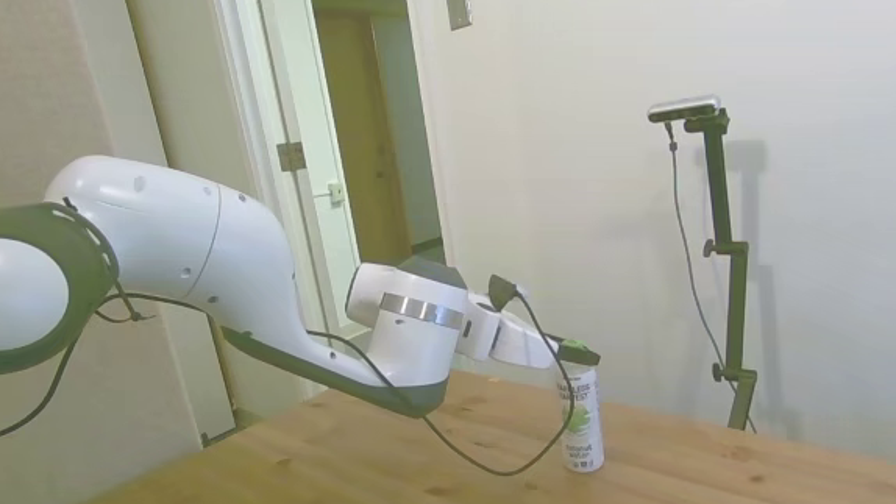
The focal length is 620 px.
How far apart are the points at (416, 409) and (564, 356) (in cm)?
24.7
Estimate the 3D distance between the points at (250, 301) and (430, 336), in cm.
20.2
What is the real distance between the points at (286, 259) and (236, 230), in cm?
5.3
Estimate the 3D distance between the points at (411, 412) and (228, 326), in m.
0.22
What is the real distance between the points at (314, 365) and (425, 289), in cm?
14.5
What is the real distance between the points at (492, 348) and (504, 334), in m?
0.03
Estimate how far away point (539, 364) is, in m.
0.75
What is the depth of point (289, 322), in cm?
56.9
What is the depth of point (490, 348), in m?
0.76
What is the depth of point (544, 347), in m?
0.75
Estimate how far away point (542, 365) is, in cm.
75.5
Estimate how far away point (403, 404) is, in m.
0.66
